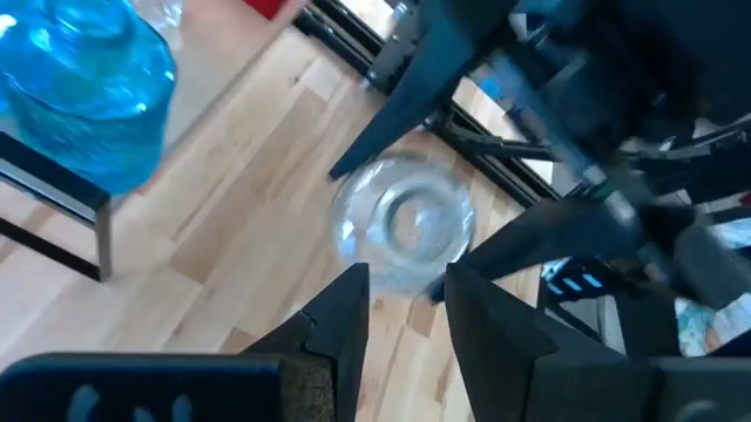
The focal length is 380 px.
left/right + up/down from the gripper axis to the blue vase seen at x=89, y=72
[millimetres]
121mm left, 58mm up.
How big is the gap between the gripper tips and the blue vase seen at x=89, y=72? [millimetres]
146mm.
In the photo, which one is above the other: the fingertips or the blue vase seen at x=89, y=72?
The blue vase seen at x=89, y=72.
